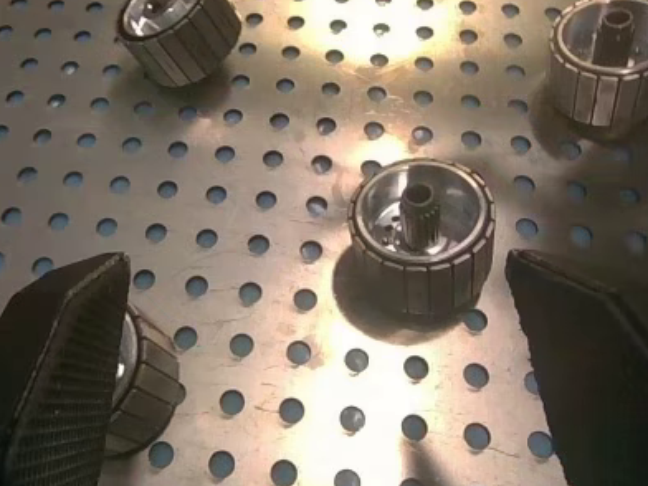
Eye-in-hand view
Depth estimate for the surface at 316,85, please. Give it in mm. Approx. 217 millimeters
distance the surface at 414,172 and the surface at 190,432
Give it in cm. Approx. 8.8 centimeters
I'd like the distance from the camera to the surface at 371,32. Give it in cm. Approx. 23.0 centimeters
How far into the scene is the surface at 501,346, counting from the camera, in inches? Approx. 6.9 inches
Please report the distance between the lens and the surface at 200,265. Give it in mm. Approx. 182 millimeters
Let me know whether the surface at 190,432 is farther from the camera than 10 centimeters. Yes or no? Yes
